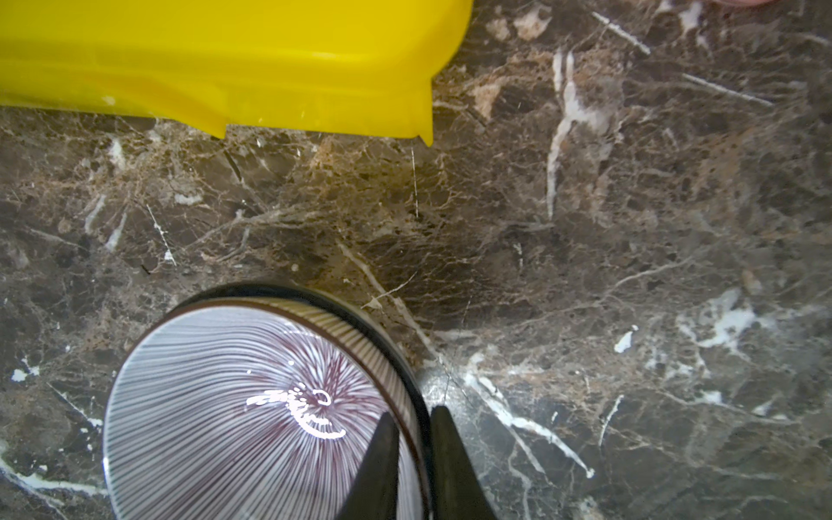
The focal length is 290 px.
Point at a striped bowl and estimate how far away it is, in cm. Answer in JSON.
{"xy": [255, 388], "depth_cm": 13.4}
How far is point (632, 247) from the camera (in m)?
0.138
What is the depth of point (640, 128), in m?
0.133
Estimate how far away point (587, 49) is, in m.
0.132
